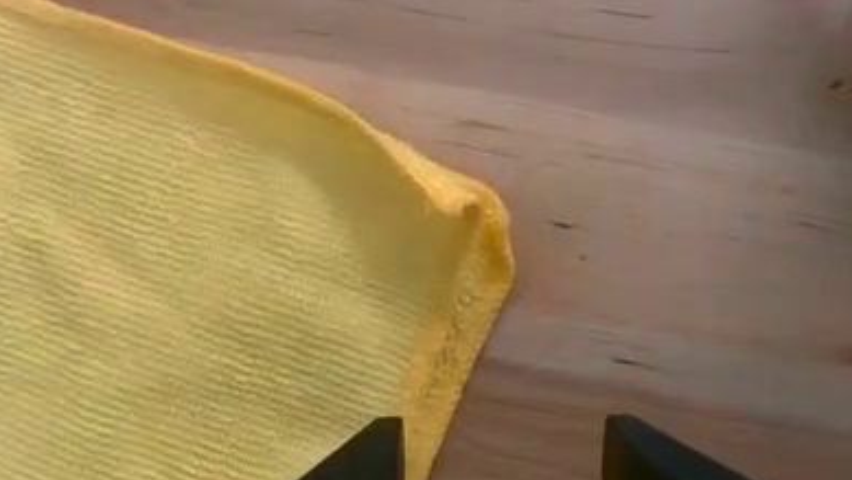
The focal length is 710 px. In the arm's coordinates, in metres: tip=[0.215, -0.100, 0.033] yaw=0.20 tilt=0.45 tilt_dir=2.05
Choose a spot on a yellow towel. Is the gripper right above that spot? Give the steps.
Yellow towel: at (104, 270)
Spot straight below the gripper: (518, 424)
Gap right in the picture ≈ -0.097 m
Gap up in the picture ≈ 0.035 m
Picture right, in the arm's axes = (cos(yaw), sin(yaw)) = (cos(0.20), sin(0.20)) = (0.980, 0.199)
Picture up, in the arm's axes = (-sin(yaw), cos(yaw)) = (-0.199, 0.980)
Move = gap right × picture right + gap up × picture up = -0.097 × (0.980, 0.199) + 0.035 × (-0.199, 0.980) = (-0.102, 0.015) m
Goal = tip + move = (0.215, -0.100) + (-0.102, 0.015) = (0.113, -0.085) m
Length of the move = √((-0.102)² + 0.015²) = 0.103 m
Lined up (within 0.02 m)? 0.103 ≥ 0.02, so no
